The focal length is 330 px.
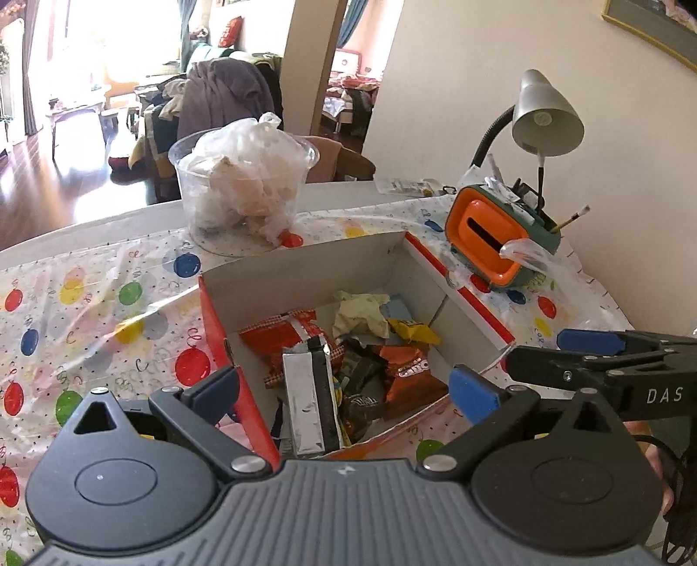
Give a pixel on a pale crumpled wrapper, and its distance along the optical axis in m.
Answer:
[362, 314], 0.395 m

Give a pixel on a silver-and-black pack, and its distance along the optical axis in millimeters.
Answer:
[310,401], 285 millimeters

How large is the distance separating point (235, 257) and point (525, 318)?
1.613 ft

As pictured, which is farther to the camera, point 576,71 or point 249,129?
point 576,71

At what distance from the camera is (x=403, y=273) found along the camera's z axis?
452mm

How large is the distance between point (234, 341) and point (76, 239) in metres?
0.380

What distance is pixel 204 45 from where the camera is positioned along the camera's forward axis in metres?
2.822

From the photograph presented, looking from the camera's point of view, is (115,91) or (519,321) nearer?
(519,321)

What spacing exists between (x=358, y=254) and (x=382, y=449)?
238mm

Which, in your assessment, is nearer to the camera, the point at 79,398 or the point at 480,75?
the point at 79,398

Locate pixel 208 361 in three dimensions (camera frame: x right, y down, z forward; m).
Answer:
(-0.157, 0.082, 0.348)

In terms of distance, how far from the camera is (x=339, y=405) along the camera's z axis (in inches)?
11.85

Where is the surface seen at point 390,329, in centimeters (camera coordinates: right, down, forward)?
(5.8, 5.1, 41.7)

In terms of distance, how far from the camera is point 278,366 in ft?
1.052

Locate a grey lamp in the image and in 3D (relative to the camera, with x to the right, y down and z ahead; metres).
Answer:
(545, 118), at (0.356, -0.306, 0.441)

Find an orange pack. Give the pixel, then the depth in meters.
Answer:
[412,375], 0.336 meters

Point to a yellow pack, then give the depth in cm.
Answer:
(414,331), 38.9 cm

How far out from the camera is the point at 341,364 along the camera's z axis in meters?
0.346

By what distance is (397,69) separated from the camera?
0.970 metres

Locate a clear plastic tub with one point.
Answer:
(244, 183)

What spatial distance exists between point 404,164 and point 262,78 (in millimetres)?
1135

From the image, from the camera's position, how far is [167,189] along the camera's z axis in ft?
5.708

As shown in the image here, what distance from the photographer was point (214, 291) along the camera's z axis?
1.060 ft
